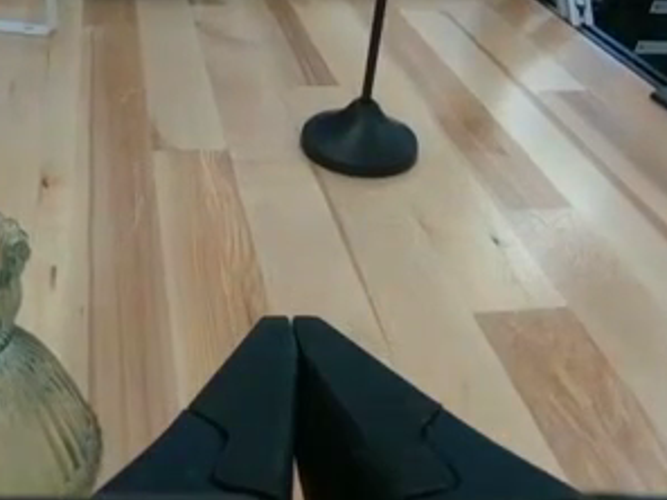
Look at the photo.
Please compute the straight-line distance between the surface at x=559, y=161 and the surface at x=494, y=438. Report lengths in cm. It comes to 22.2 centimetres.
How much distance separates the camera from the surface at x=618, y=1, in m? That's 0.748 metres.
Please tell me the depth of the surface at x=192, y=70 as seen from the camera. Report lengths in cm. It's 49.4 centimetres away.
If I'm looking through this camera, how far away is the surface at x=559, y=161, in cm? Approximately 45.1 centimetres.
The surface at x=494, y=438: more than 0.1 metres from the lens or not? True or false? True
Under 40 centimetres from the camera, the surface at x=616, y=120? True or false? False
